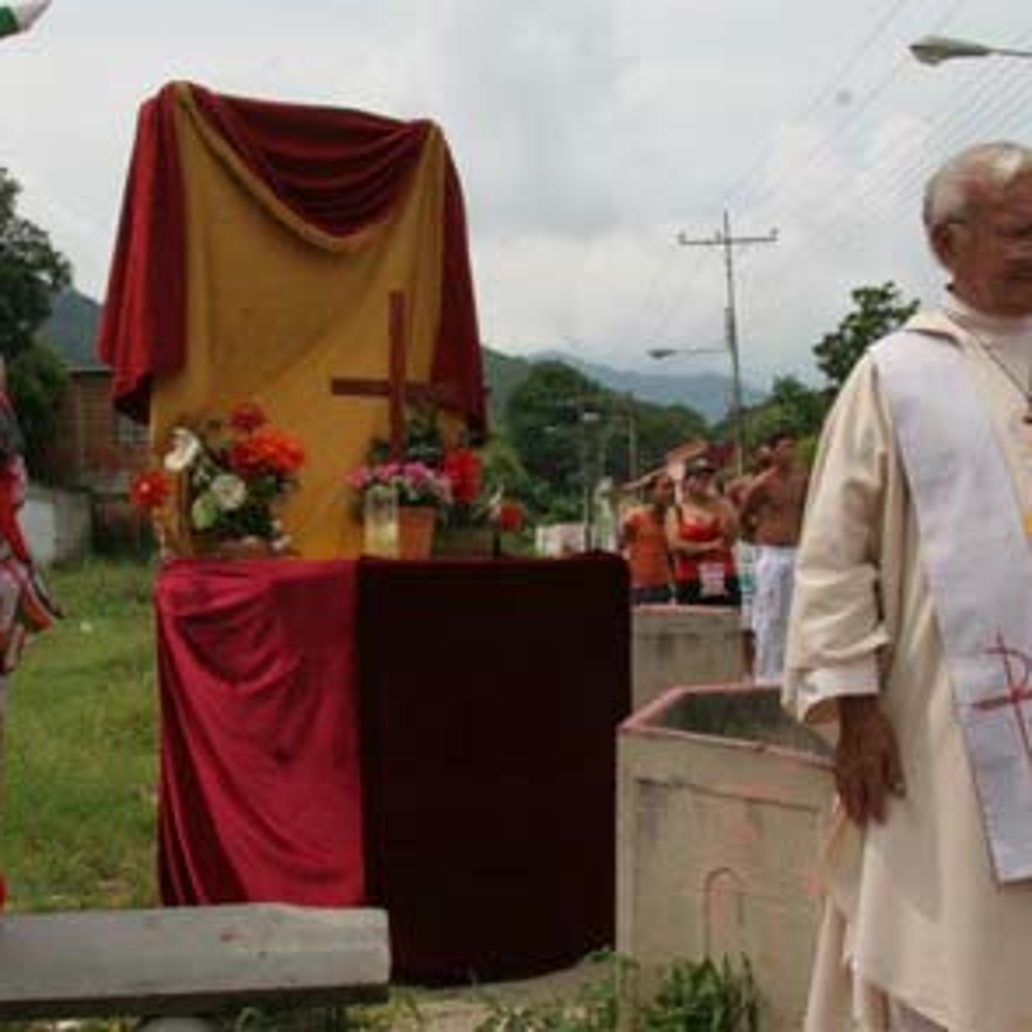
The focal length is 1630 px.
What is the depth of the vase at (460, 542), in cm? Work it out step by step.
Opposite edges: (434, 543), (495, 542)
Physical span ≈ 22.2 cm
Span in pixels = √((495 − 434)² + (543 − 542)²) = 61 px
Depth = focal length × physical span / span in pixels = 1630 × 22.2 / 61 = 593.2 cm
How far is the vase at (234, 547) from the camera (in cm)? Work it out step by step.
Opposite edges: (200, 546), (277, 546)
Physical span ≈ 27.5 cm
Span in pixels = 277 − 200 = 77 px
Depth = focal length × physical span / span in pixels = 1630 × 27.5 / 77 = 582.1 cm
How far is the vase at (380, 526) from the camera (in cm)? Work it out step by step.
Opposite edges: (380, 484), (381, 558)
Physical span ≈ 26.5 cm
Span in pixels = √((381 − 380)² + (558 − 484)²) = 74 px
Depth = focal length × physical span / span in pixels = 1630 × 26.5 / 74 = 583.7 cm
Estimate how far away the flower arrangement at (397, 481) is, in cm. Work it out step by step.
Opposite edges: (354, 477), (451, 485)
Physical span ≈ 35.1 cm
Span in pixels = √((451 − 354)² + (485 − 477)²) = 97 px
Depth = focal length × physical span / span in pixels = 1630 × 35.1 / 97 = 589.8 cm
